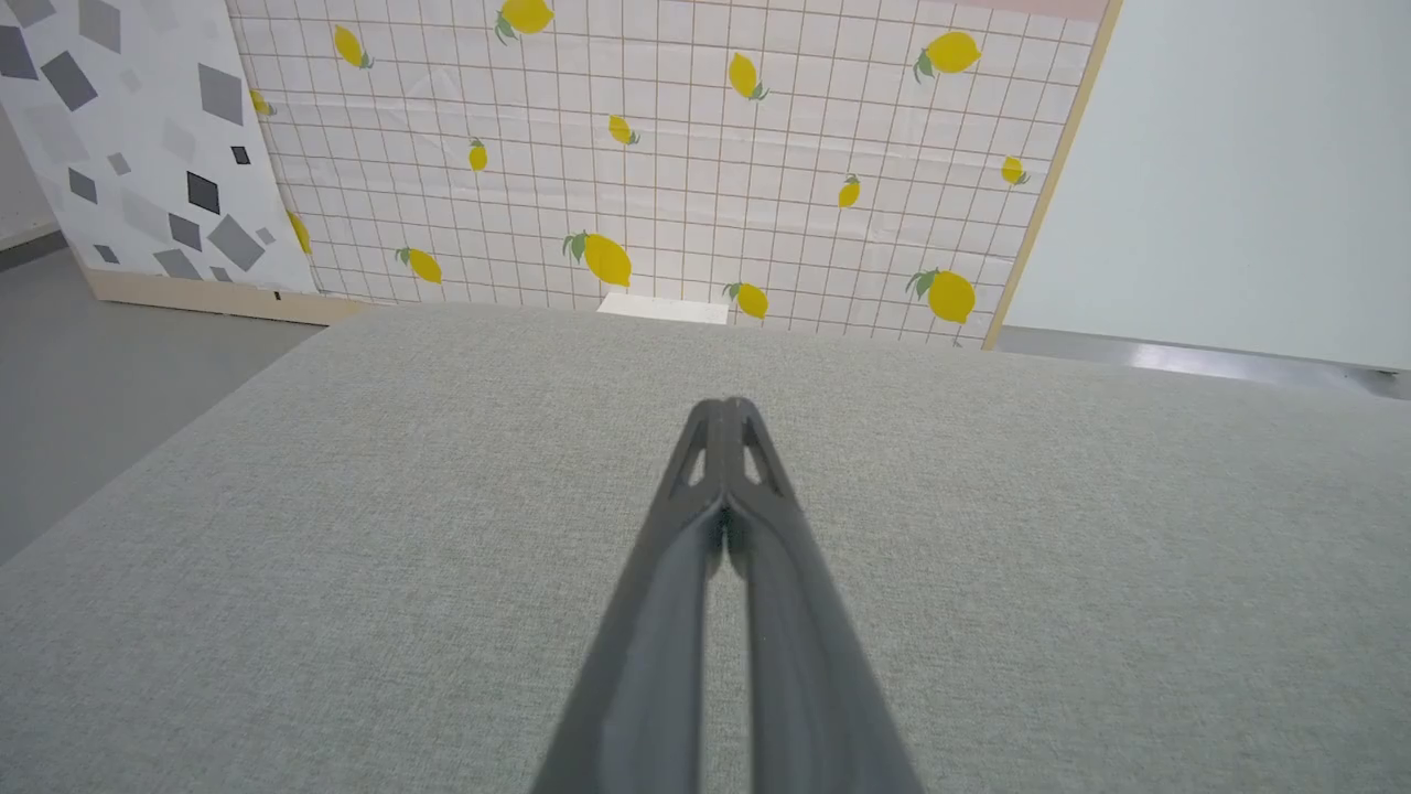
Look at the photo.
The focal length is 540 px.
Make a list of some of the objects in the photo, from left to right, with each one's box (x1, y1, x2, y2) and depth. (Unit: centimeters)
1. lemon print backdrop board: [231, 0, 1116, 346]; 81.2 cm
2. white board: [597, 292, 729, 324]; 93.8 cm

